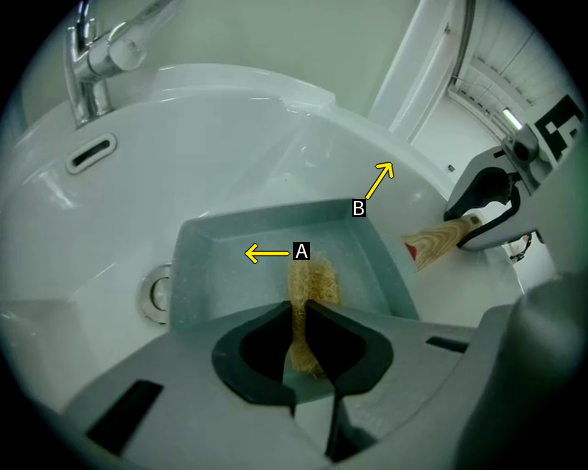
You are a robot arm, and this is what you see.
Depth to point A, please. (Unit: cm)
Close to 14.7 centimeters.
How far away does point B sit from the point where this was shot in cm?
I'd estimate 16.6 centimeters.
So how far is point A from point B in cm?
It comes to 22.7 centimeters.
